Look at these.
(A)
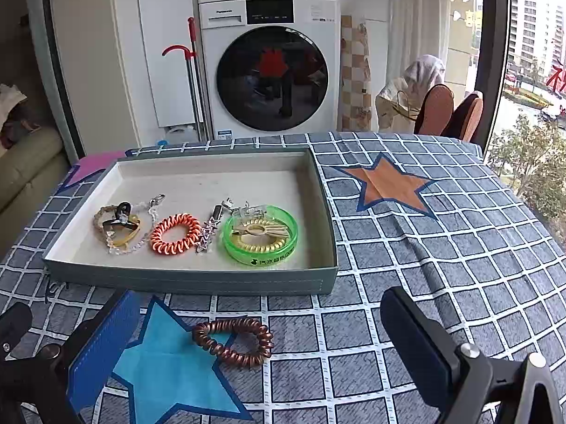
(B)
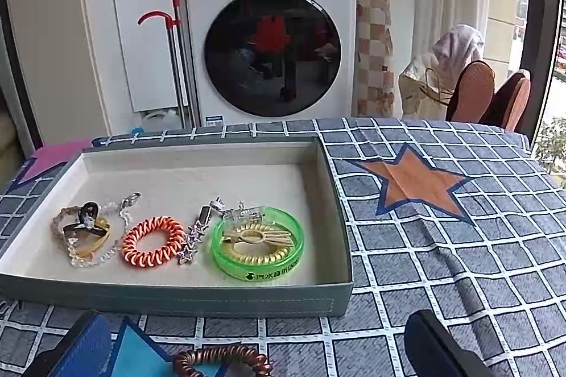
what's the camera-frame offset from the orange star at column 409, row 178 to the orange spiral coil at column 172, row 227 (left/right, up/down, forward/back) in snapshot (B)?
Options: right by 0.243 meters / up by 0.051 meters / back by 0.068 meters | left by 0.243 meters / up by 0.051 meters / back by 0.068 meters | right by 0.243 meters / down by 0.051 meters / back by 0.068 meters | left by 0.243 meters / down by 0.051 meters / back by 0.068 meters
left by 0.243 meters / down by 0.051 meters / back by 0.068 meters
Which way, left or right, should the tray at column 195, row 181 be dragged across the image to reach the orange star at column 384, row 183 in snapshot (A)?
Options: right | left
right
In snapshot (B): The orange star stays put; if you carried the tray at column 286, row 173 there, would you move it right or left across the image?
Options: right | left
right
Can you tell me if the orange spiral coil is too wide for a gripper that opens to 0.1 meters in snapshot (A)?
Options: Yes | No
No
